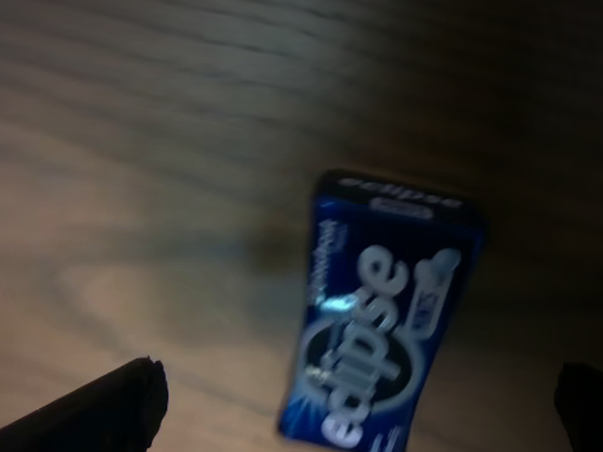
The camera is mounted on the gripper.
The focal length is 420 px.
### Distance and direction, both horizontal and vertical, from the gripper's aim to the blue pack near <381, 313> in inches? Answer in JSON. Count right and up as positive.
{"right_in": 0.1, "up_in": 0.3}

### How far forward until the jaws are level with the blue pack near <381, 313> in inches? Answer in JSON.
{"estimate_in": 0.3}

